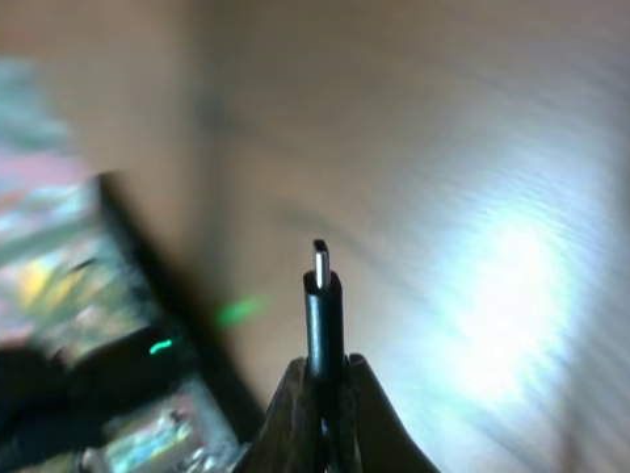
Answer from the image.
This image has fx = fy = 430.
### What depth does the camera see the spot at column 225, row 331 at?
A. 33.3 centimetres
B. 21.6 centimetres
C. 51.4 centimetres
A

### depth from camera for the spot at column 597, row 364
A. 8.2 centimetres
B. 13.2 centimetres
B

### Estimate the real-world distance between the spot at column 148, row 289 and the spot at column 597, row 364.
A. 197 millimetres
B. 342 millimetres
B

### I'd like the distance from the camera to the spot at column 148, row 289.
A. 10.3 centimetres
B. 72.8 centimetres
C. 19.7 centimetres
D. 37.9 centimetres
D

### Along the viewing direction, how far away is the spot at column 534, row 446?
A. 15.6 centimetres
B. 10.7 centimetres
A

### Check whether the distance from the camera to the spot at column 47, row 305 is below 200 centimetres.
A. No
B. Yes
B

